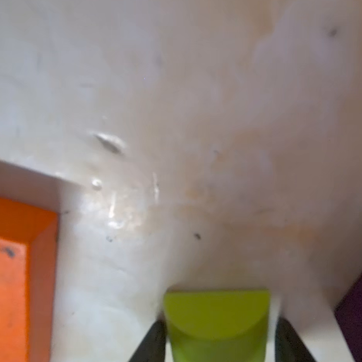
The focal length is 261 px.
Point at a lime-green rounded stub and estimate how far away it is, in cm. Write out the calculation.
Position in the image: (217, 342)
Edge pixels: (171, 346), (266, 344)
Size in pixels = √((266 - 171)² + (346 - 344)²) = 95 px
True size ≈ 3.1 cm
Depth = focal length · true size / size in pixels = 261 · 3.1 / 95 = 8.5 cm
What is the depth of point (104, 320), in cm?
9.6
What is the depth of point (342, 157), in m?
0.070
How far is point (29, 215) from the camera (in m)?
0.073
